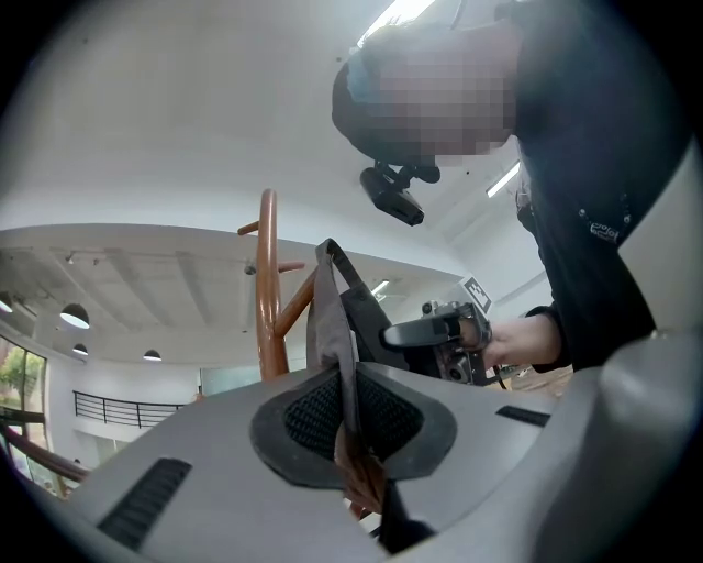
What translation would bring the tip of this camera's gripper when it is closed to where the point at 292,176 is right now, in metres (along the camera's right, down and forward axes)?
(-0.532, -1.027, 1.252)

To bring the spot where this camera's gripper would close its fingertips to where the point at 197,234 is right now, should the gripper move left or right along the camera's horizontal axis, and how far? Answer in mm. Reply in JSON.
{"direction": "left", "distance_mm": 938}

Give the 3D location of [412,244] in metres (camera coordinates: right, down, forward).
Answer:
(0.831, -0.468, 2.063)

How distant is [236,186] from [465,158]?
9.882 ft

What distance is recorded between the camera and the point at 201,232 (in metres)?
0.792

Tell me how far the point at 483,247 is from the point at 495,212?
2.666 ft

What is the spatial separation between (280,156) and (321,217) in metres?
0.861

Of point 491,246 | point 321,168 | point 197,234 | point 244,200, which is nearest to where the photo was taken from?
point 197,234

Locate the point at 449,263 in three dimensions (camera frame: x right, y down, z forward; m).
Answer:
(1.784, -0.302, 2.663)

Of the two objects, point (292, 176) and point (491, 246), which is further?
point (491, 246)

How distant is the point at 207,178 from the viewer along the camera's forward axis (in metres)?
0.872

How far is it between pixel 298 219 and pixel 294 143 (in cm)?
118.6

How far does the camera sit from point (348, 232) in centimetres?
142.3

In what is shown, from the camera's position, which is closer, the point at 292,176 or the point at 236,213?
the point at 236,213

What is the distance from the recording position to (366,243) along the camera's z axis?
1.492 metres

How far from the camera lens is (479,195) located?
250.8 centimetres

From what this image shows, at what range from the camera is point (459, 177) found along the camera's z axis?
2.186 meters

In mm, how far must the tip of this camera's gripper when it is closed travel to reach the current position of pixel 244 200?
1280

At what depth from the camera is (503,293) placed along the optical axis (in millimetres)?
2737

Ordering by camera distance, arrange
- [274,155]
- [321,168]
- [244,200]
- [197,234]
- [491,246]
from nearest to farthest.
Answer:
[197,234]
[244,200]
[274,155]
[321,168]
[491,246]

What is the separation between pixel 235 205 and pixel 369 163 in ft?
5.869

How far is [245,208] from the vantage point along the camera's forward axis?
3.117 feet

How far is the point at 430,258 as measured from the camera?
7.225 feet

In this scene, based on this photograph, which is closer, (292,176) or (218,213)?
(218,213)

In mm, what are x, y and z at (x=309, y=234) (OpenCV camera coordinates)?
(-284, -328, 1149)

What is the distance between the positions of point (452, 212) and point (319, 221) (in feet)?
9.435
